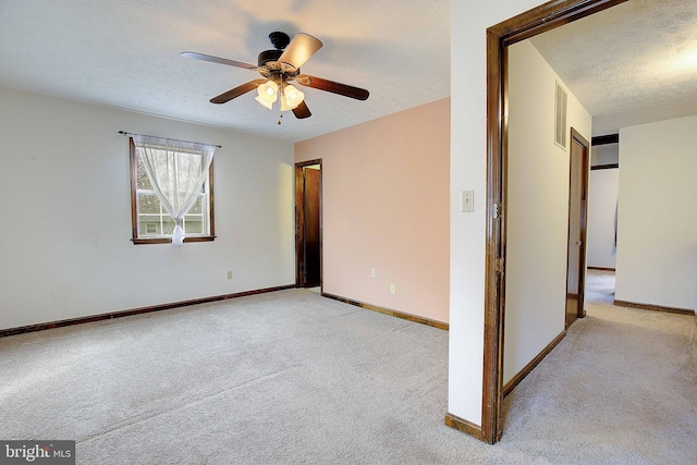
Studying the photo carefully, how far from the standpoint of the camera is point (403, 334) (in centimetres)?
329

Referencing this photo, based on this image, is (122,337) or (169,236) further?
(169,236)

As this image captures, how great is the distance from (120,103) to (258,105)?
4.87 ft

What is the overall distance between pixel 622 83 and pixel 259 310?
426 cm

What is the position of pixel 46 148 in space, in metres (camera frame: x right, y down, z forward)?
(-3.05, -0.85, 3.38)

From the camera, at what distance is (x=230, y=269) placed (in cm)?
474

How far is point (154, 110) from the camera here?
3781 mm

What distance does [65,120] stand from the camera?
3467 millimetres

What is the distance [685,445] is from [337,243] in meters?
3.70

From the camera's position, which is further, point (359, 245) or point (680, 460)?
point (359, 245)

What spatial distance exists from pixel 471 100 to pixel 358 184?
2705 millimetres

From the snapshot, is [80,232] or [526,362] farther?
[80,232]

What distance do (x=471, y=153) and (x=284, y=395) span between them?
183 centimetres

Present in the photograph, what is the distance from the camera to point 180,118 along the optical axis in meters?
4.07

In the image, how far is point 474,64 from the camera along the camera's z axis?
167cm

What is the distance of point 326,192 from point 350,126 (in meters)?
0.98

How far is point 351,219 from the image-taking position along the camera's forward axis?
450 centimetres

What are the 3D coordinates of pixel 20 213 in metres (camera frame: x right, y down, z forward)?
(-3.21, -0.18, 3.27)

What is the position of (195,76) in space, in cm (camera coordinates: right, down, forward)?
(-129, -131, 281)

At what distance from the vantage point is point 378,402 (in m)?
2.06

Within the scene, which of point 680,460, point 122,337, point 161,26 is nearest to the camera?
point 680,460

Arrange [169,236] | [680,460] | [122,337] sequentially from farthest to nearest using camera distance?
1. [169,236]
2. [122,337]
3. [680,460]

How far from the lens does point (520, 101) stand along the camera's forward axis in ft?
7.00
